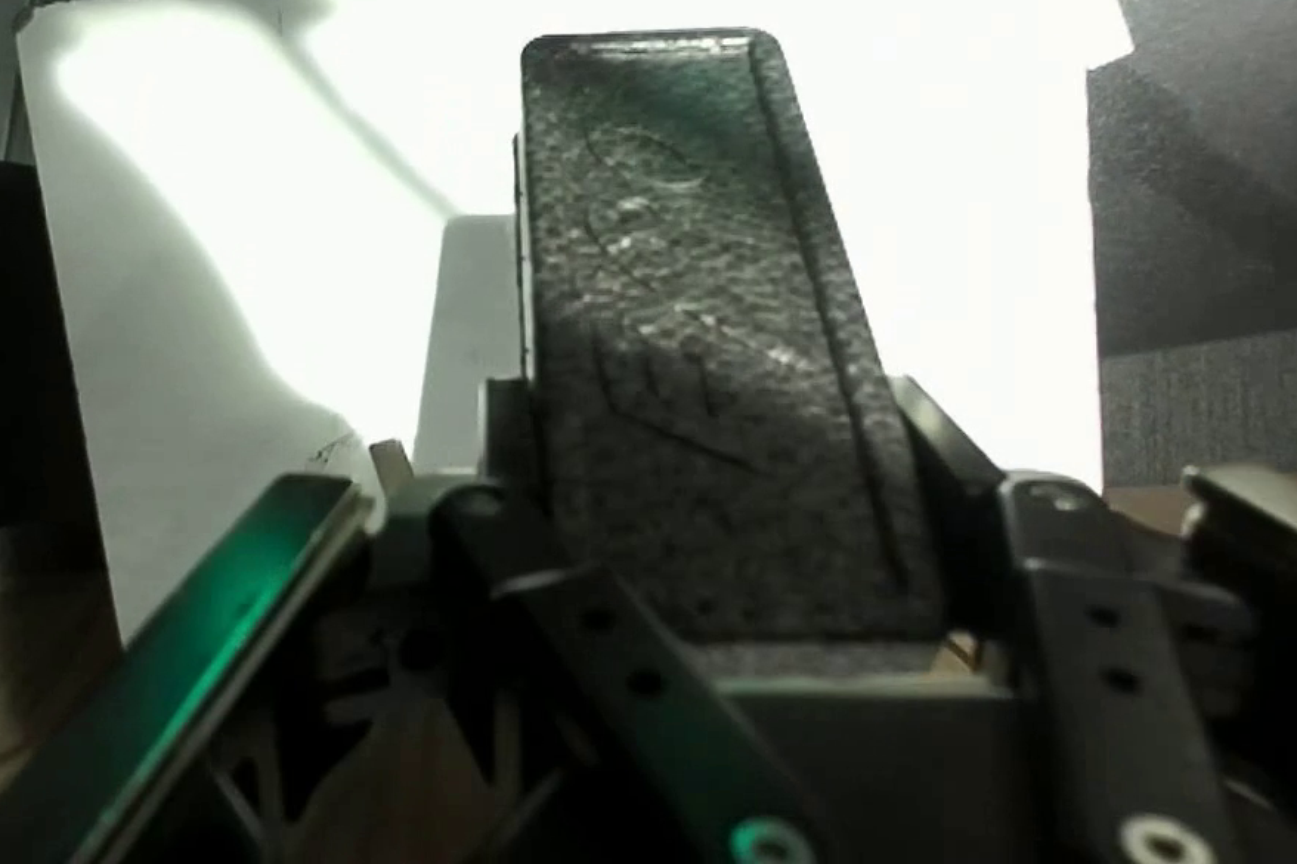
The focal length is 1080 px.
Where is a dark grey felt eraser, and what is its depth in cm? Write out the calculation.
Location: (665, 200)
Edge pixels: (534, 397), (866, 318)
Size in the image = sqrt((866 - 534)^2 + (397 - 318)^2) = 341 px
Actual size: about 4.9 cm
Distance from the camera = focal length * actual size / size in the image = 1080 * 4.9 / 341 = 15.5 cm
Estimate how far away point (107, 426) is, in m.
0.321
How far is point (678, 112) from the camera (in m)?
0.177
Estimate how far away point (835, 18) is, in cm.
32.2
